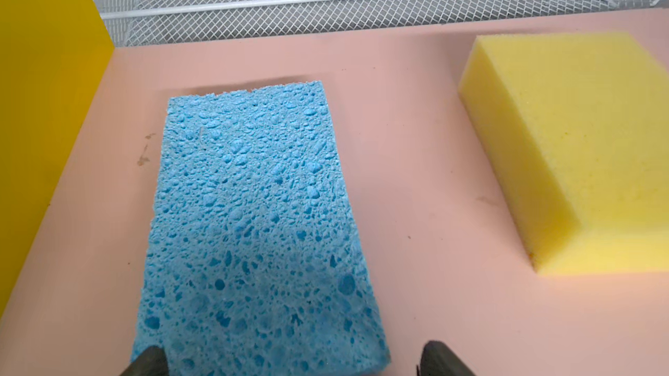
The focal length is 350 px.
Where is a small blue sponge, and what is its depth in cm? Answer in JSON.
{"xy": [258, 308], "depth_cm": 10.7}
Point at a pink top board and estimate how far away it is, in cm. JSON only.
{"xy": [616, 349], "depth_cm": 11.0}
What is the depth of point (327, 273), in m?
0.11
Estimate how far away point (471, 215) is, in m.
0.14
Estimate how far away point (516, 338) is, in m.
0.11
